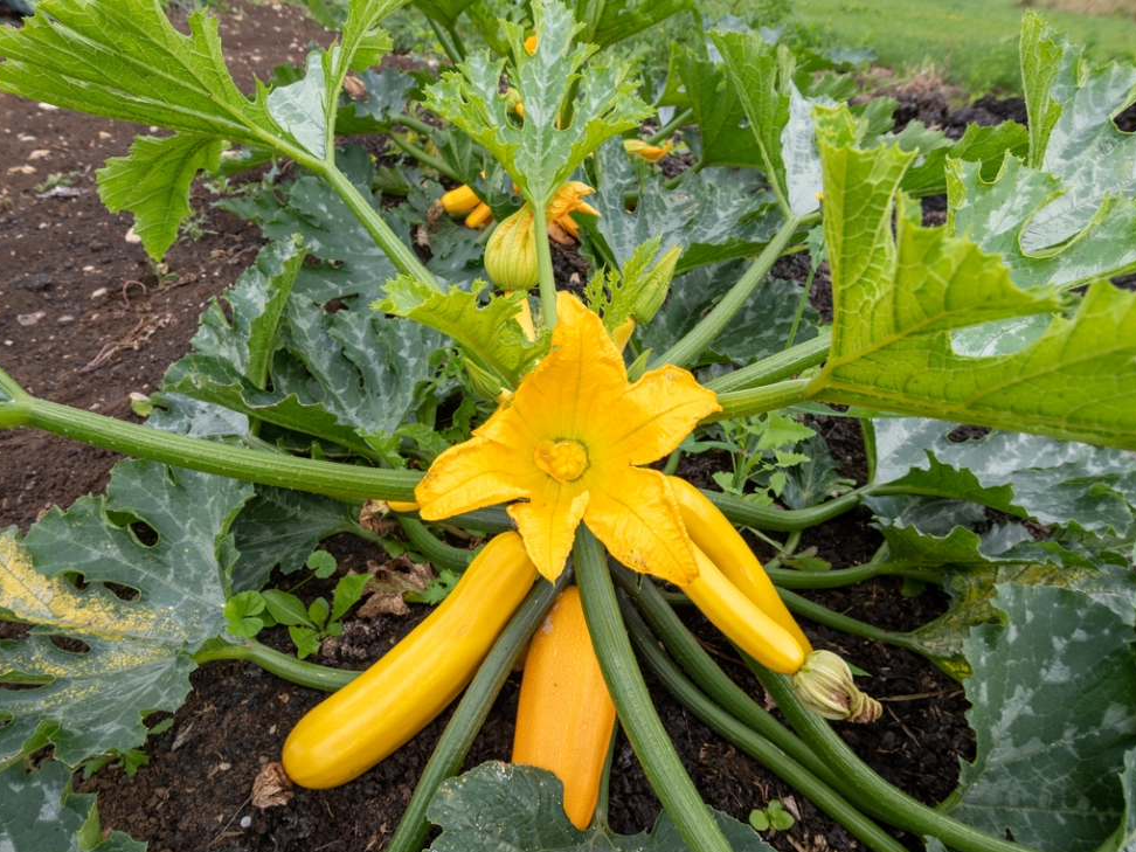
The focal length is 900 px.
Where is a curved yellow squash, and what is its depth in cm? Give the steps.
Location: (410, 673)
Endpoints: (296, 782), (528, 561)
Span in the image = √((528 - 296)² + (782 - 561)²) = 320 px
Physical span ≈ 18.6 cm
Distance from the camera = focal length × physical span / span in the image = 900 × 18.6 / 320 = 52.3 cm
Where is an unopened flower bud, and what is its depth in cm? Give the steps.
Location: (833, 690)
Endpoints: (801, 666), (877, 719)
Span in the image = √((877 - 801)² + (719 - 666)²) = 93 px
Physical span ≈ 5.0 cm
Distance from the camera = focal length × physical span / span in the image = 900 × 5.0 / 93 = 48.4 cm
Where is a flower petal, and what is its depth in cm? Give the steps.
Location: (572, 380)
Endpoints: (530, 454), (591, 313)
Span in the image = √((591 - 530)² + (454 - 313)²) = 154 px
Physical span ≈ 7.0 cm
Distance from the camera = focal length × physical span / span in the image = 900 × 7.0 / 154 = 40.9 cm
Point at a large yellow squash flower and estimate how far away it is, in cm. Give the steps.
Location: (579, 456)
Endpoints: (416, 486), (719, 408)
Span in the image = √((719 - 416)² + (486 - 408)²) = 313 px
Physical span ≈ 14.2 cm
Distance from the camera = focal length × physical span / span in the image = 900 × 14.2 / 313 = 40.8 cm
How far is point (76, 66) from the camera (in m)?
0.493
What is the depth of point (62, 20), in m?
0.467
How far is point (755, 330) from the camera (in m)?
0.709
